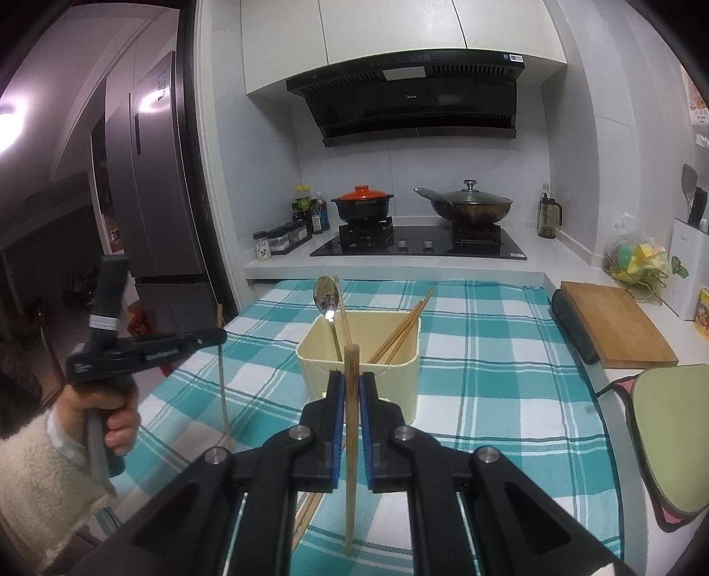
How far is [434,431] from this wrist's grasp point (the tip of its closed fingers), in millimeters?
286

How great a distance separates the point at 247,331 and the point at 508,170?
48.89 inches

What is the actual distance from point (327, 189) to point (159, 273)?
983 mm

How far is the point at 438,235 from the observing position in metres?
1.016

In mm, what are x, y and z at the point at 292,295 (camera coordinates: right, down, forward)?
(-176, -33, 821)

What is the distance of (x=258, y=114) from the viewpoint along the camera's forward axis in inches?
36.26

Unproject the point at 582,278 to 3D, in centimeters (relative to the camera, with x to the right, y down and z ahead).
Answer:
(66.8, -8.2, 56.6)

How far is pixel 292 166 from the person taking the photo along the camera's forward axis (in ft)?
4.039

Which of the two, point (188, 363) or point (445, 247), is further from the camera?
point (445, 247)

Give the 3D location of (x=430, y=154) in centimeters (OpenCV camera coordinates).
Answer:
(37.4, -69.9, 107.6)

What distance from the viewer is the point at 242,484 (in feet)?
0.199

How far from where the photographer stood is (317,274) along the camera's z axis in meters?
0.890

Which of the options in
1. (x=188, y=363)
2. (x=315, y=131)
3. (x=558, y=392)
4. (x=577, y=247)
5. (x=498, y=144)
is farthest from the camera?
(x=315, y=131)

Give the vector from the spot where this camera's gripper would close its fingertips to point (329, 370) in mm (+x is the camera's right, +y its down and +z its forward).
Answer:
(-26, 43, 204)

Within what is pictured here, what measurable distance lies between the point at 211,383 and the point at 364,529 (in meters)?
0.409

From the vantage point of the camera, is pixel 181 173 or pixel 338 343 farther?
pixel 181 173

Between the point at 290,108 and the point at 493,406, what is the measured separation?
4.976ft

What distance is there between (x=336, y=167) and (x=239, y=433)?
1.260m

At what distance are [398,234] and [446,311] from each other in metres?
0.560

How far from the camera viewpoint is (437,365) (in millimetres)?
469

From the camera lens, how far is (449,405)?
0.384 metres

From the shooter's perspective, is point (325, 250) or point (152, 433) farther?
point (325, 250)

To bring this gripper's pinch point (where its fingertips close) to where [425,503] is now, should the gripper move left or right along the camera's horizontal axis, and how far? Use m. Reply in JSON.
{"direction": "right", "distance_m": 0.017}

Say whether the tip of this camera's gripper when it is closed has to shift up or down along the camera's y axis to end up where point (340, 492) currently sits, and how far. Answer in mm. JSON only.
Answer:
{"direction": "down", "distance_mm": 195}

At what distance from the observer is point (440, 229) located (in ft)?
3.623

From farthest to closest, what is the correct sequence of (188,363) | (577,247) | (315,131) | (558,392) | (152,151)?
(315,131) > (152,151) > (577,247) > (188,363) > (558,392)

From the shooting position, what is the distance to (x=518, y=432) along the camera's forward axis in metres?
0.307
